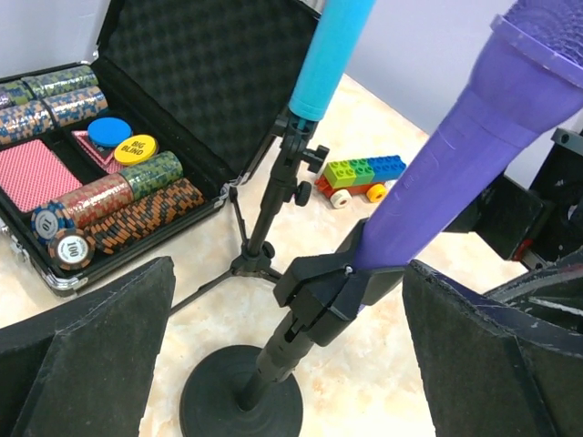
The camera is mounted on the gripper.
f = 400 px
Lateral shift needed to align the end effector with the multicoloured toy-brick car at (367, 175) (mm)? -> About 113 mm to the right, I think.
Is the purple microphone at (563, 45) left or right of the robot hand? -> Right, that's it.
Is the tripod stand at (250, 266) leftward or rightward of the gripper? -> The tripod stand at (250, 266)? left.
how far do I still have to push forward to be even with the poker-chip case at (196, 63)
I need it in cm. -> The poker-chip case at (196, 63): 37.4 cm.
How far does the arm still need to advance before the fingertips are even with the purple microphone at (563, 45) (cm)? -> Around 4.6 cm forward.
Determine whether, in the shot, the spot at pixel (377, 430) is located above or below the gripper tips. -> The spot at pixel (377, 430) appears below the gripper tips in the shot.
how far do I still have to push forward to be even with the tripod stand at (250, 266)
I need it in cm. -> Around 14.6 cm forward.
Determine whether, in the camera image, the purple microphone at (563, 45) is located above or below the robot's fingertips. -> The purple microphone at (563, 45) appears above the robot's fingertips in the camera image.
